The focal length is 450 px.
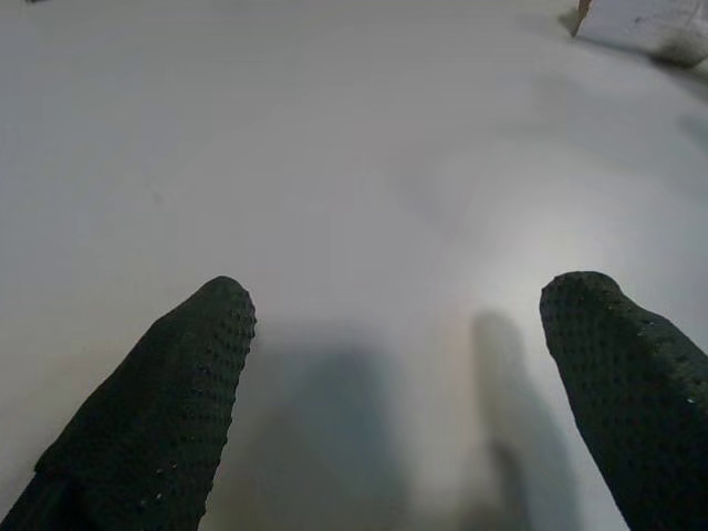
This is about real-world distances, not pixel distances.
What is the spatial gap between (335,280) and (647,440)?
0.092 m

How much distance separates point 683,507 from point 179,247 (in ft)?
0.469

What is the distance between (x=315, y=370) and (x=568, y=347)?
0.062 meters

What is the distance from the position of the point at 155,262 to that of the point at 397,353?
0.276 feet

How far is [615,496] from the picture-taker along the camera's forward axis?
72mm

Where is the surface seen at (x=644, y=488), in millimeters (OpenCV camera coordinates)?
(41, 32, 65)

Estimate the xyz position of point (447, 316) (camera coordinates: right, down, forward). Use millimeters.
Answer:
(26, 15, 130)

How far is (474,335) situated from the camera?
126 millimetres

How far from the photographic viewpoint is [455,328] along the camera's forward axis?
12.8 cm

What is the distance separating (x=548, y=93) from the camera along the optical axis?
217mm

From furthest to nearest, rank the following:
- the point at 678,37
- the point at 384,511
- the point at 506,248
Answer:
1. the point at 678,37
2. the point at 506,248
3. the point at 384,511

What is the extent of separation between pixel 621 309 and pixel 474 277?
64 millimetres

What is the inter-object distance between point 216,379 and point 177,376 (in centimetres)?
1.2

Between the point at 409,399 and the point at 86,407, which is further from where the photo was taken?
the point at 409,399

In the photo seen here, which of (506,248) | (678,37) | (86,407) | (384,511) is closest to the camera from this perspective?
(86,407)

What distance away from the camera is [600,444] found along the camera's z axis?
76 millimetres

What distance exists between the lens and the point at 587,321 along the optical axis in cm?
8.2

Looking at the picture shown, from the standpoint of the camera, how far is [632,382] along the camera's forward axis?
6.9 centimetres

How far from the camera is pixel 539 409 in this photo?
11.1 cm

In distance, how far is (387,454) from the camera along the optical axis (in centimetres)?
10.7

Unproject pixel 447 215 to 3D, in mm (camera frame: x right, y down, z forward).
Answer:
(31, -17, 158)
